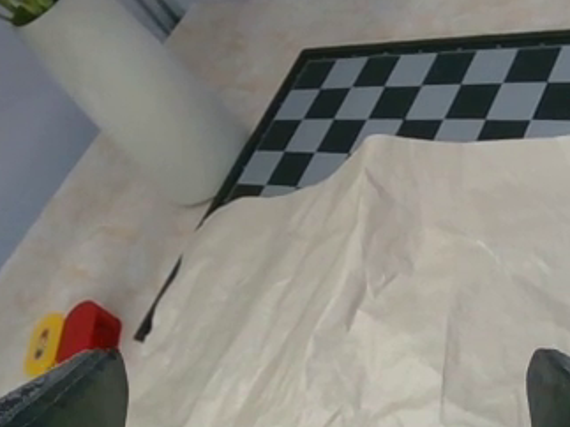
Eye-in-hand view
**Which half of the photo could you skip when looking for the red block at pixel column 94, row 329, left or right?**
right

**Someone facing the camera is told to glance toward the white vase. With 12 o'clock straight ahead, should they glance nearer 9 o'clock or 3 o'clock?**
3 o'clock

**When the white vase is dragged toward the photo's centre, which side of it leads, left or right?**
right

